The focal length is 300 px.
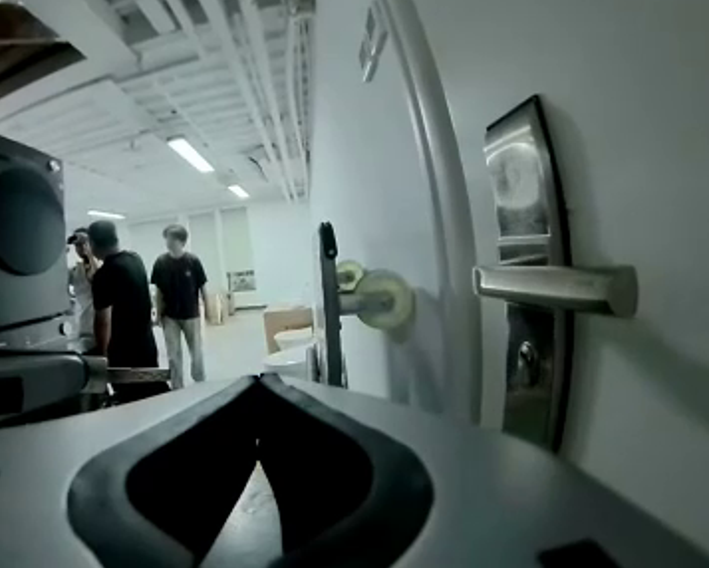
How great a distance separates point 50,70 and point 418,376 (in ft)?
7.821

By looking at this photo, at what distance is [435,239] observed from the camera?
1.427 feet

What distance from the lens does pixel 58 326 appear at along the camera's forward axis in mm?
972

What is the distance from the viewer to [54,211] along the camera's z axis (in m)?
0.921

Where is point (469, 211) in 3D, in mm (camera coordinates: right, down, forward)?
(136, -79, 349)

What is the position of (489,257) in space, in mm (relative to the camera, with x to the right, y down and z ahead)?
(138, -24, 311)

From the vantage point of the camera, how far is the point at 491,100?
245 millimetres

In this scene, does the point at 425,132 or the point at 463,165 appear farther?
the point at 425,132

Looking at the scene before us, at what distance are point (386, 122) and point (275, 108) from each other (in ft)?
6.297

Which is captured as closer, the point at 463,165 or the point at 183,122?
the point at 463,165

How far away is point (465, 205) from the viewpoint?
35.4cm

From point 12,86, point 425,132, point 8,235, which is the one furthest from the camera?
point 12,86

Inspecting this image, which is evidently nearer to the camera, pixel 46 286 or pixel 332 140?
pixel 46 286

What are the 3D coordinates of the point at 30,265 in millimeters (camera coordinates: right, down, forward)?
(-1331, -13, 791)

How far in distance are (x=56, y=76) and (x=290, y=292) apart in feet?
13.722

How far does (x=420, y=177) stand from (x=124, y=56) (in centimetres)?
187.5

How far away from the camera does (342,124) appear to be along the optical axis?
1.113 metres

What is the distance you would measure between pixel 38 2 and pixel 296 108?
1952mm

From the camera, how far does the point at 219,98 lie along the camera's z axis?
2119mm

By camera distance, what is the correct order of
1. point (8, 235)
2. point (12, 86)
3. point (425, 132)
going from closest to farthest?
1. point (425, 132)
2. point (8, 235)
3. point (12, 86)

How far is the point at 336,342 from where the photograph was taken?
1.933 ft

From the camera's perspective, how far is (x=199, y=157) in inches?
109.13

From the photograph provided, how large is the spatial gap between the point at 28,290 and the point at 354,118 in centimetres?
150.1
